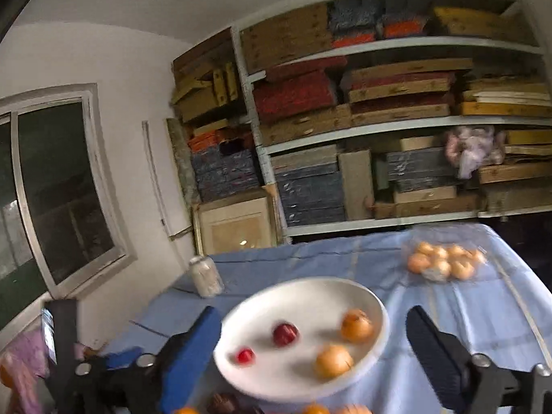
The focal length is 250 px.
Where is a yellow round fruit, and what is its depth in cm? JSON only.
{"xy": [333, 361], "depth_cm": 26.2}
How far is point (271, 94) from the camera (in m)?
1.153
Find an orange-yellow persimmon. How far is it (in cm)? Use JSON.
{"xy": [356, 325], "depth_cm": 32.0}
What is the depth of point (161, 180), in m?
1.400
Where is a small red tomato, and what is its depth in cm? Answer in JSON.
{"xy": [246, 357], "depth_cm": 31.3}
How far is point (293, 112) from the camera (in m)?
1.178
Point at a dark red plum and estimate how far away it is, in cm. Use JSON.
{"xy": [286, 333], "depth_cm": 33.0}
